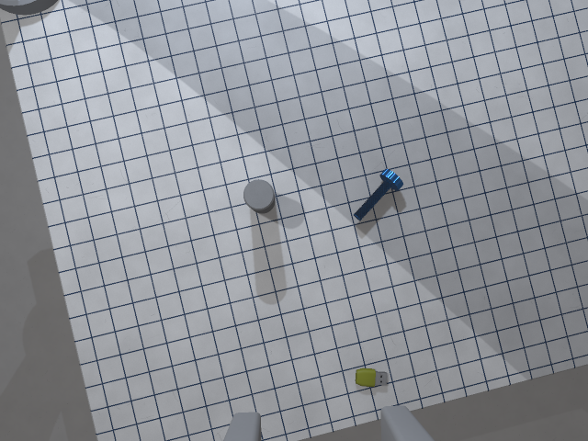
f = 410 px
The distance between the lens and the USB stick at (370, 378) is 0.408 m.
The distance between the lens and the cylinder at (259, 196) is 0.349 m.
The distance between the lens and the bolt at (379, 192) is 0.406 m.
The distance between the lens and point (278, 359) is 0.413 m.
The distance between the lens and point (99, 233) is 0.411 m.
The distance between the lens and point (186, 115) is 0.417 m.
